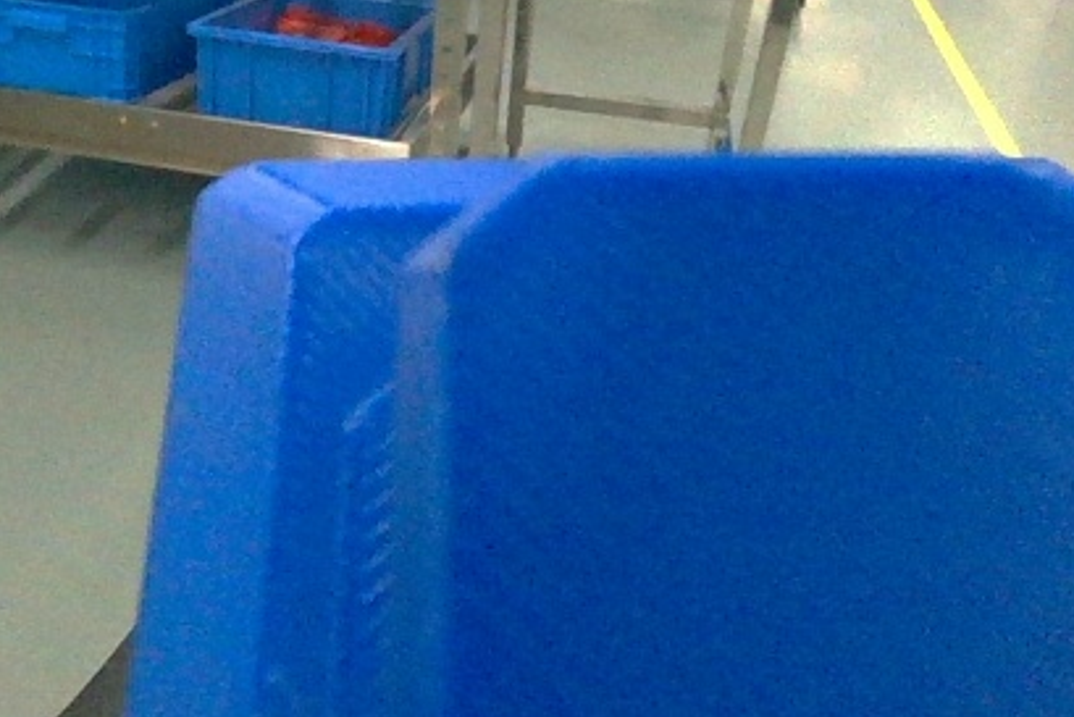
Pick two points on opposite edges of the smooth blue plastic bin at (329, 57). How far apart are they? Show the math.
Physical size: about 39.5 cm
Edge pixels: (202, 42), (426, 70)
Size in pixels = sqrt((426 - 202)^2 + (70 - 42)^2) = 226 px
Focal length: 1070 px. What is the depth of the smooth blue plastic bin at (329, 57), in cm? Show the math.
Depth = focal length * physical size / size in pixels = 1070 * 39.5 / 226 = 187.0 cm
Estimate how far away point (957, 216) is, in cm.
6.2
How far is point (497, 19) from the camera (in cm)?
182.5
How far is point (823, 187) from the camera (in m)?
0.06
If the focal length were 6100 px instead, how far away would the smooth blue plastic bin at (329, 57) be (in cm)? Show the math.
Depth = focal length * physical size / size in pixels = 6100 * 39.5 / 226 = 1066.2 cm
